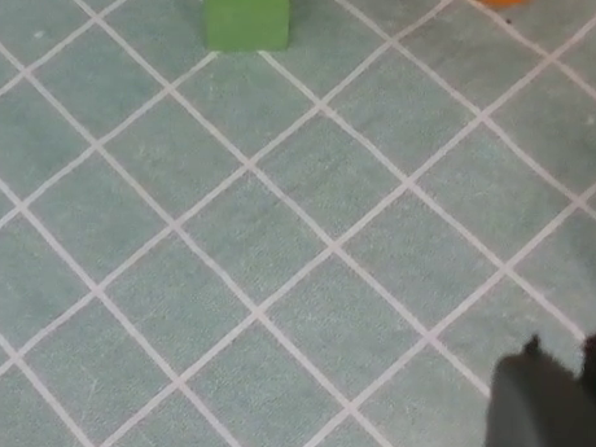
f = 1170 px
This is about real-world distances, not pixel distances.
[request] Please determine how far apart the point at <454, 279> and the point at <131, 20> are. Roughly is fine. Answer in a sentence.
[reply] The point at <454, 279> and the point at <131, 20> are 17 centimetres apart.
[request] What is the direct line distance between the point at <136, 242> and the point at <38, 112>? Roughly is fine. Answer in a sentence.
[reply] Taking depth into account, the point at <136, 242> and the point at <38, 112> are 7 centimetres apart.
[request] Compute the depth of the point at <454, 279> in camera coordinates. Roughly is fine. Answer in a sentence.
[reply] The scene depth at the point at <454, 279> is 46 centimetres.
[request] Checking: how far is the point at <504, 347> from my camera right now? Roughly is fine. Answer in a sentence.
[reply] The scene depth at the point at <504, 347> is 45 centimetres.
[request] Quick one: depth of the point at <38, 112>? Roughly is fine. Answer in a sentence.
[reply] The camera is separated from the point at <38, 112> by 48 centimetres.
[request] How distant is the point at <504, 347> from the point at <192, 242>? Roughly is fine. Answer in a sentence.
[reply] The real-world distance between the point at <192, 242> and the point at <504, 347> is approximately 12 centimetres.
